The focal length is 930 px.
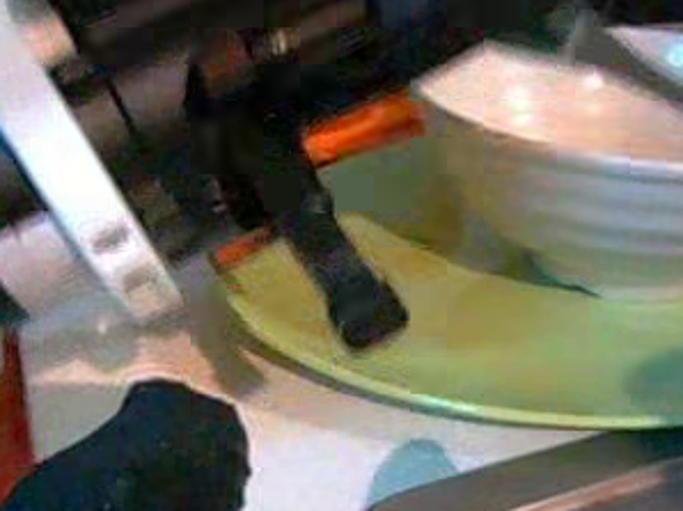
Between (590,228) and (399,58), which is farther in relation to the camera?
(590,228)

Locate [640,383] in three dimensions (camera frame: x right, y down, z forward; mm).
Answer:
(88, 38, 262)

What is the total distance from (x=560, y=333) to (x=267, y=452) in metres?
0.10

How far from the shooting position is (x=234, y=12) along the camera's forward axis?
16.8 cm

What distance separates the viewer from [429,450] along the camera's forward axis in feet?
0.83

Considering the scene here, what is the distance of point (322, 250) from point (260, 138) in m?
0.02

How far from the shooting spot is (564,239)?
0.884ft

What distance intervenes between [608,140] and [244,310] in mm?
158

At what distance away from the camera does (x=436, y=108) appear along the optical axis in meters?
0.27

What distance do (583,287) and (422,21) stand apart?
153mm

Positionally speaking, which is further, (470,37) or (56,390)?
(56,390)

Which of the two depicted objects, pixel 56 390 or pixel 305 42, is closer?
pixel 305 42

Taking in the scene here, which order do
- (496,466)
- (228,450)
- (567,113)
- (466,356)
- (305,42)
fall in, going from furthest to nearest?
(567,113) > (466,356) > (496,466) > (305,42) > (228,450)

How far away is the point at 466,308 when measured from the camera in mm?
307

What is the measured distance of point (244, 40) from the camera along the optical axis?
0.555 ft

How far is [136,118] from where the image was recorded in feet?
0.53

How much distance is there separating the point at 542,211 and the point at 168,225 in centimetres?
12.4

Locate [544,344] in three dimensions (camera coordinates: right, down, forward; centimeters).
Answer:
(6.4, 2.8, 28.4)

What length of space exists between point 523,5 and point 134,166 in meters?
0.08

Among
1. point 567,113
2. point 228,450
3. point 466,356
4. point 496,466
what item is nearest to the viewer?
point 228,450

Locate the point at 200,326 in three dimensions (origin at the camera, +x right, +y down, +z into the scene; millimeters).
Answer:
(-46, 24, 320)

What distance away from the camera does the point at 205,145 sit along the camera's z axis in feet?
0.56

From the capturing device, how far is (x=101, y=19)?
0.16 metres
